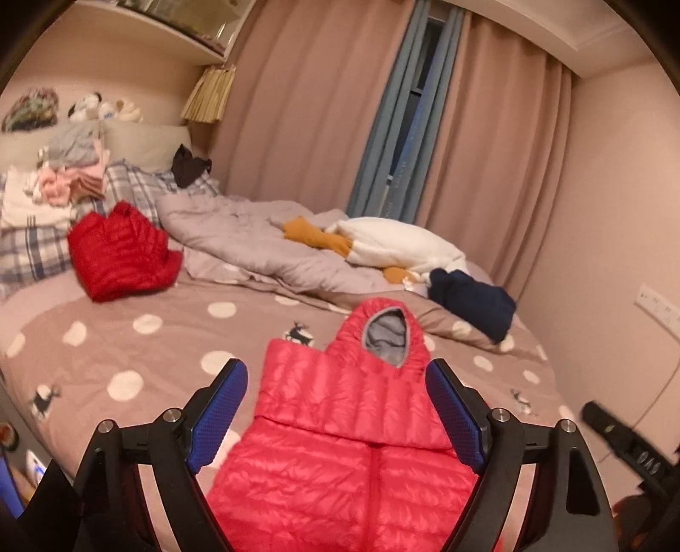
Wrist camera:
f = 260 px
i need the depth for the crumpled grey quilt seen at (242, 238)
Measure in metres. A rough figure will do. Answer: ~0.86 m
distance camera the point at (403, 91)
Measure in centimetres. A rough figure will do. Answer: ~111 cm
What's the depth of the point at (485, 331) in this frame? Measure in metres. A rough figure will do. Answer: ~0.70 m
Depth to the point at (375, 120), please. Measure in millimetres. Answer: ~1219 mm
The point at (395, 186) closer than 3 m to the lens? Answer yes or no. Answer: yes
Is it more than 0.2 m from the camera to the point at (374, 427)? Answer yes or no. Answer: yes
